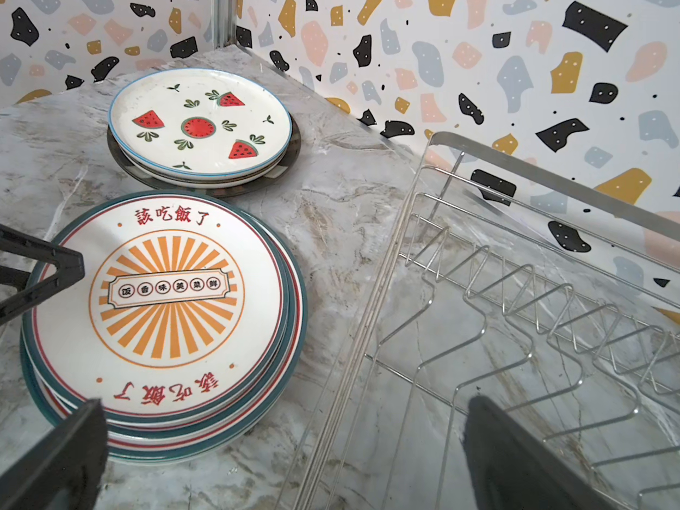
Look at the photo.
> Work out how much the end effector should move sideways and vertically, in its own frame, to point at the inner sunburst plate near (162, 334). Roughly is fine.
Left: 9 centimetres; down: 11 centimetres
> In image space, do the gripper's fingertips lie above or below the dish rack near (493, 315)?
Below
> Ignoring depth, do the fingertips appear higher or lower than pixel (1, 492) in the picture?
Higher
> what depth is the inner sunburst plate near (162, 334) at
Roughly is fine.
26 centimetres
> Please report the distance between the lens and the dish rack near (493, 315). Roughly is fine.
35 centimetres
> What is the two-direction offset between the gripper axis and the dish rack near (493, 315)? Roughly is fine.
Right: 20 centimetres; down: 16 centimetres
